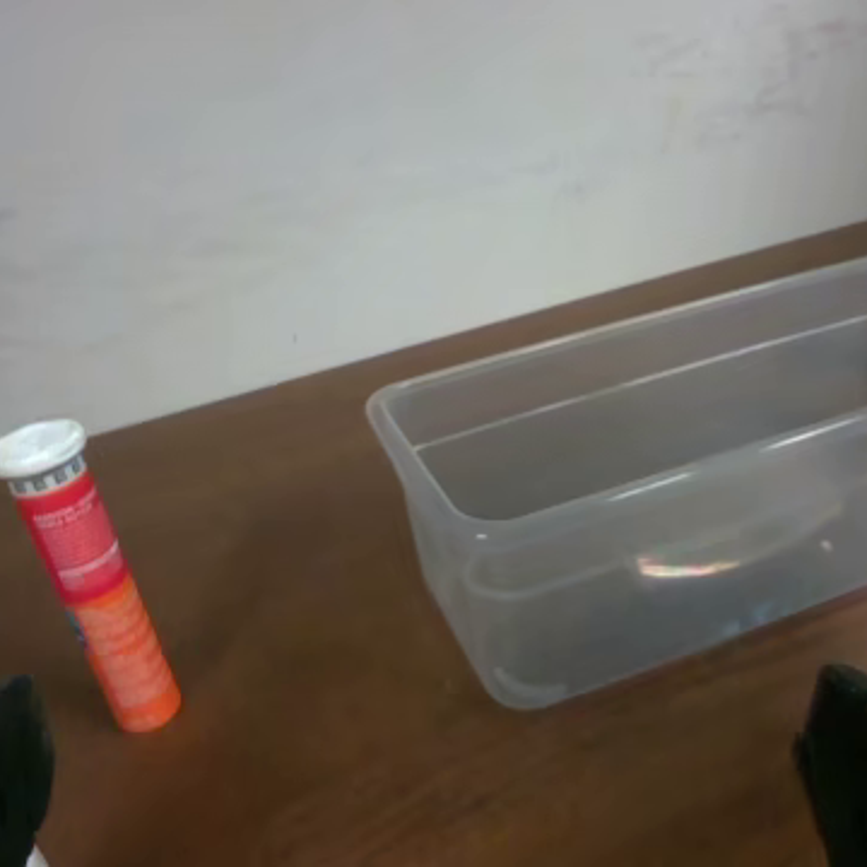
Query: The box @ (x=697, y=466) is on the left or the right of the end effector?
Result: The answer is right.
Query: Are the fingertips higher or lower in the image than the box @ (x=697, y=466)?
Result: In the image, the fingertips appear lower than the box @ (x=697, y=466).
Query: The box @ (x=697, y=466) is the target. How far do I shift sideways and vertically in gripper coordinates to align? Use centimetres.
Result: It's 9.5 centimetres to the right and 6.2 centimetres down.
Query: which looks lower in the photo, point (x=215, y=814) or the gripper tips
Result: Point (x=215, y=814) is lower in the photo.
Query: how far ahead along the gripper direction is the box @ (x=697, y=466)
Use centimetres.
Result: 17.8 centimetres from the fingertips.
